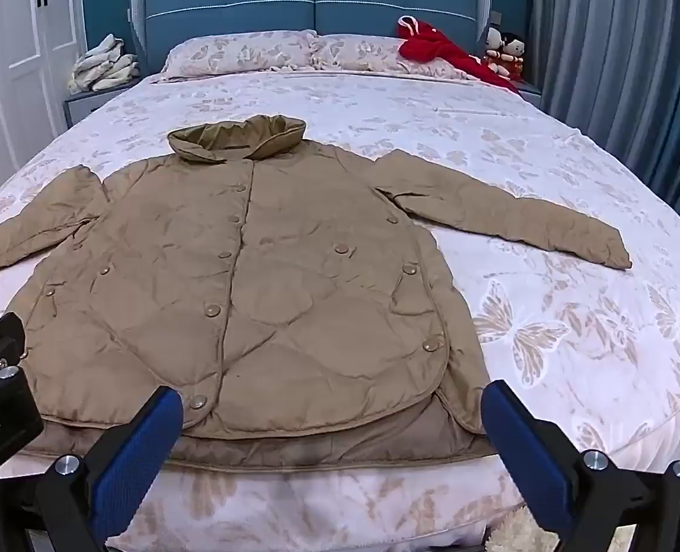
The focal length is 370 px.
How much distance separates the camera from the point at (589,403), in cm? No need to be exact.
Approx. 27 cm
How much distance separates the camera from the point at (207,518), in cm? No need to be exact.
Approx. 21 cm
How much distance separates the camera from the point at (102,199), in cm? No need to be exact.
Approx. 46 cm
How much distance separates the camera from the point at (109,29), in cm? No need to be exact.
Approx. 145 cm
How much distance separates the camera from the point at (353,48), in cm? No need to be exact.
Approx. 133 cm
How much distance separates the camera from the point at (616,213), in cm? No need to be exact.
Approx. 57 cm
